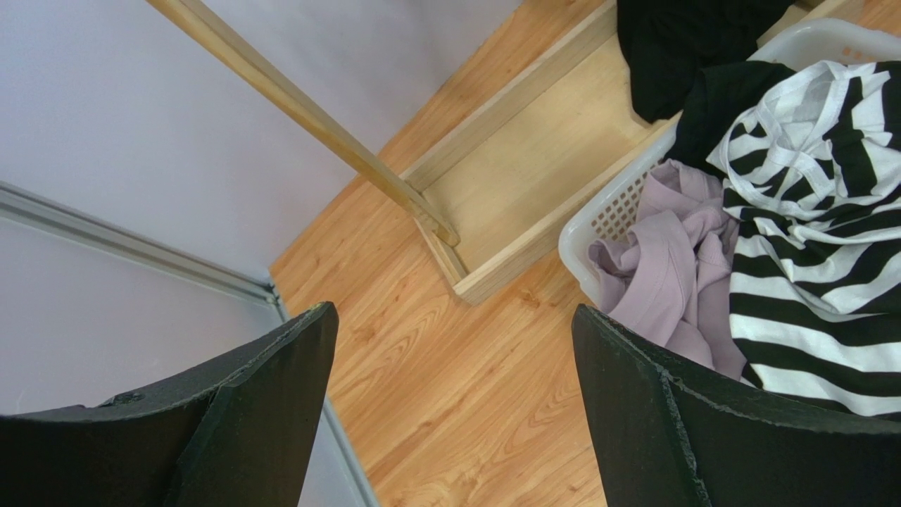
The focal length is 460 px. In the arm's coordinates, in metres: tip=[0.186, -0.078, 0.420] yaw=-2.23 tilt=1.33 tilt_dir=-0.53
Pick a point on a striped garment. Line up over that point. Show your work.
Striped garment: at (814, 211)
Going straight down, the gripper lands at: (642, 419)
Error right in the picture ≈ 0.174 m
Error up in the picture ≈ 0.149 m
Picture right, in the arm's axes = (cos(yaw), sin(yaw)) = (cos(-2.23), sin(-2.23)) = (-0.612, -0.790)
Picture up, in the arm's axes = (-sin(yaw), cos(yaw)) = (0.790, -0.612)
Move = error right × picture right + error up × picture up = 0.174 × (-0.612, -0.790) + 0.149 × (0.790, -0.612) = (0.011, -0.229) m
Target = tip + move = (0.186, -0.078) + (0.011, -0.229) = (0.197, -0.307) m
Distance to move = √(0.011² + (-0.229)²) = 0.229 m
Lined up before moving (within 0.02 m)? 0.229 ≥ 0.02, so no
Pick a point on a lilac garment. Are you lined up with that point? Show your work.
Lilac garment: at (666, 275)
Going straight down, the gripper lands at: (642, 419)
Error right in the picture ≈ 0.055 m
Error up in the picture ≈ 0.102 m
Picture right, in the arm's axes = (cos(yaw), sin(yaw)) = (cos(-2.23), sin(-2.23)) = (-0.612, -0.790)
Picture up, in the arm's axes = (-sin(yaw), cos(yaw)) = (0.790, -0.612)
Move = error right × picture right + error up × picture up = 0.055 × (-0.612, -0.790) + 0.102 × (0.790, -0.612) = (0.047, -0.106) m
Target = tip + move = (0.186, -0.078) + (0.047, -0.106) = (0.233, -0.184) m
Distance to move = √(0.047² + (-0.106)²) = 0.116 m
Lined up (within 0.02 m)? 0.116 ≥ 0.02, so no
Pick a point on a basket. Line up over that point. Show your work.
Basket: at (593, 227)
Going straight down, the gripper lands at: (642, 419)
Error right in the picture ≈ -0.010 m
Error up in the picture ≈ 0.189 m
Picture right, in the arm's axes = (cos(yaw), sin(yaw)) = (cos(-2.23), sin(-2.23)) = (-0.612, -0.790)
Picture up, in the arm's axes = (-sin(yaw), cos(yaw)) = (0.790, -0.612)
Move = error right × picture right + error up × picture up = -0.010 × (-0.612, -0.790) + 0.189 × (0.790, -0.612) = (0.155, -0.108) m
Target = tip + move = (0.186, -0.078) + (0.155, -0.108) = (0.341, -0.186) m
Distance to move = √(0.155² + (-0.108)²) = 0.189 m
Lined up before moving (within 0.02 m)? 0.189 ≥ 0.02, so no
